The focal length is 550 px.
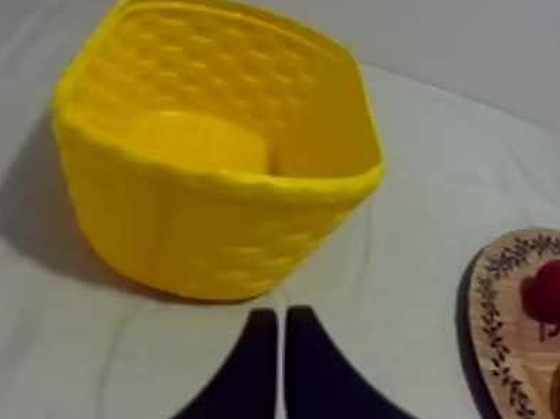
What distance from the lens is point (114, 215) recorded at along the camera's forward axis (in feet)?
0.987

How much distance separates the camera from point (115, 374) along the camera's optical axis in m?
0.299

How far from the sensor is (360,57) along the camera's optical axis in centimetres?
70.7

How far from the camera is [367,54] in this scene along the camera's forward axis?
704 mm

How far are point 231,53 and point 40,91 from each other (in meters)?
0.188

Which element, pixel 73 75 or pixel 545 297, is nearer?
pixel 73 75

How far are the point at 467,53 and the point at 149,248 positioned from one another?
0.560 metres

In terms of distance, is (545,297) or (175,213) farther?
(545,297)

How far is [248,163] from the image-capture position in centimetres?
46.5

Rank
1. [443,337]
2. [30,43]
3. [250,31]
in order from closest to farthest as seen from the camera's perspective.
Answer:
[443,337]
[250,31]
[30,43]

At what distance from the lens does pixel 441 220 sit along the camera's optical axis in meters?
0.509

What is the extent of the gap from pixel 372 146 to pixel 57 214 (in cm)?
22.9

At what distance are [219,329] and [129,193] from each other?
115mm

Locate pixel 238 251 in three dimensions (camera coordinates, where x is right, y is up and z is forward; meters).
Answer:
(-0.024, -0.024, 0.314)

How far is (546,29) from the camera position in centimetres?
66.7

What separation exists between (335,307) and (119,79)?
24.5 cm

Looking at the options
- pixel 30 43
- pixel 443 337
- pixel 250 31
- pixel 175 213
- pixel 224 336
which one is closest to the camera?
pixel 175 213

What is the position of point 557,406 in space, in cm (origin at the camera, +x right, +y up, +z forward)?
(21.6, -15.1, 36.5)

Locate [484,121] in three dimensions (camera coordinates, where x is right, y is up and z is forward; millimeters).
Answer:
(279, 122, 708)

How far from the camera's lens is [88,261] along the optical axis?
1.174 feet

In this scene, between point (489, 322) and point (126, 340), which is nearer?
point (126, 340)

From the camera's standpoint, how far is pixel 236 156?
1.531 feet

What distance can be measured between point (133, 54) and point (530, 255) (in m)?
0.400
